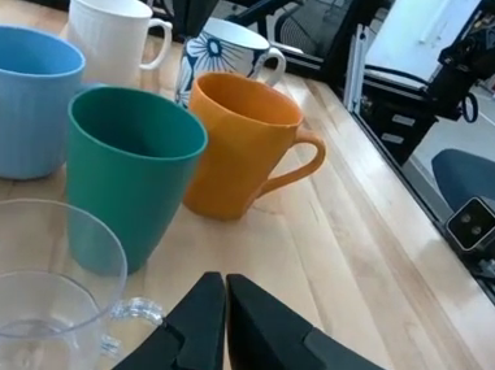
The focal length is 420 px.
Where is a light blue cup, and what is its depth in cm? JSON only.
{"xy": [17, 99], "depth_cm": 27.3}
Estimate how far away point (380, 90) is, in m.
0.743
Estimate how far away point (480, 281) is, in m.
0.385
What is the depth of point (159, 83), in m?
0.524
